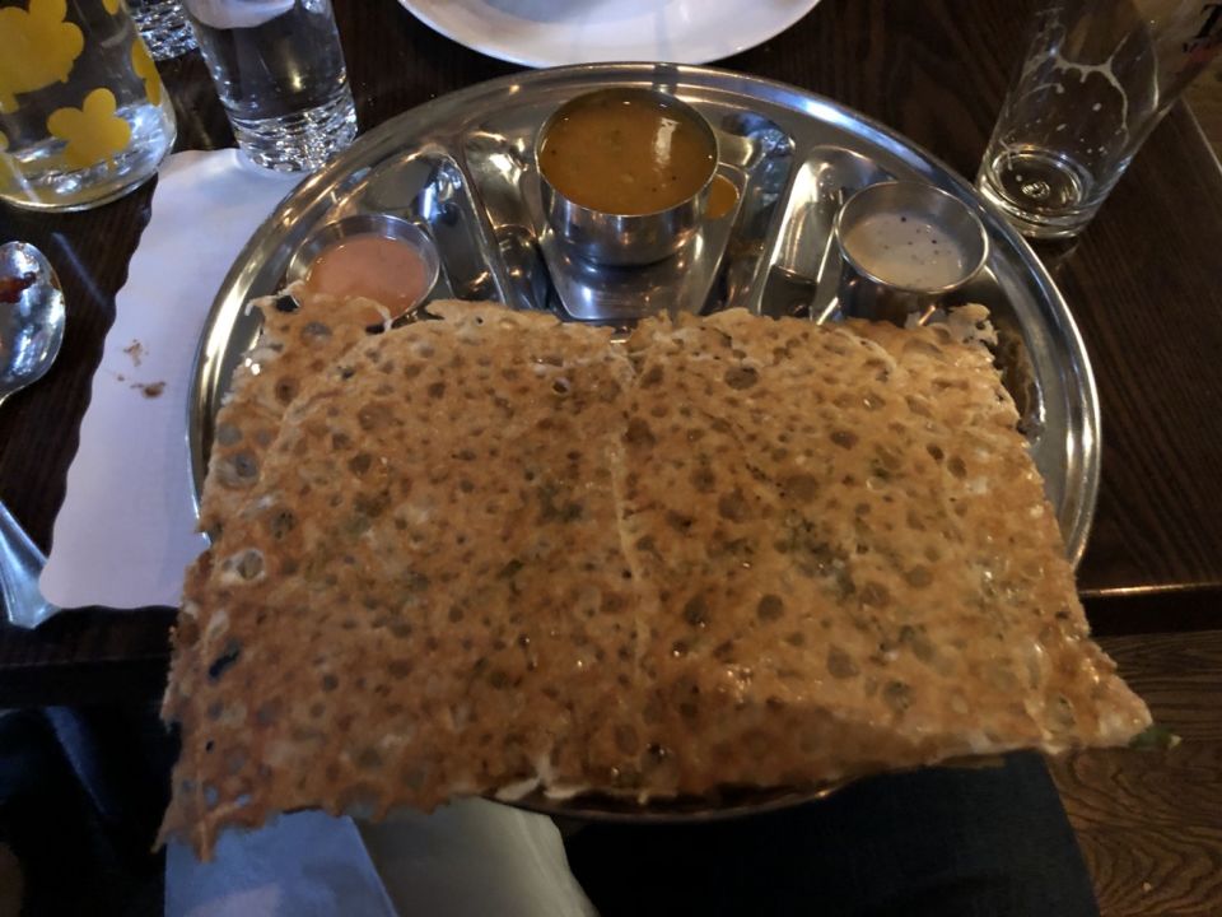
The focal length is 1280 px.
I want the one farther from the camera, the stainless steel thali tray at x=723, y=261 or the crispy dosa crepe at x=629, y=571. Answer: the stainless steel thali tray
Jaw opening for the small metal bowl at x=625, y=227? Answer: 73mm
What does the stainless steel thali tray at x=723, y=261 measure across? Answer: 315mm
